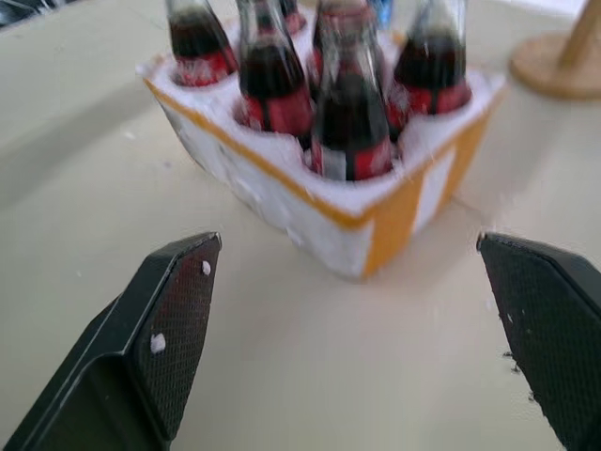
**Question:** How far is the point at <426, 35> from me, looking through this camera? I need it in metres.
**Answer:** Its depth is about 0.228 m.

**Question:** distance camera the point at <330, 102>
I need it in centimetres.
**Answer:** It's roughly 20.2 cm from the lens.

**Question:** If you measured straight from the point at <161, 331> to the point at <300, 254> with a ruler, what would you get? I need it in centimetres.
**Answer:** Roughly 24.8 cm.

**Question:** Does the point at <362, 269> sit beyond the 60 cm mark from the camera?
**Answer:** No

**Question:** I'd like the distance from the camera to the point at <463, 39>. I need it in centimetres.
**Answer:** It's roughly 23.5 cm from the lens.

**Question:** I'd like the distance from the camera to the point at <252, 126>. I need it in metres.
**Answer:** Roughly 0.268 m from the viewpoint.

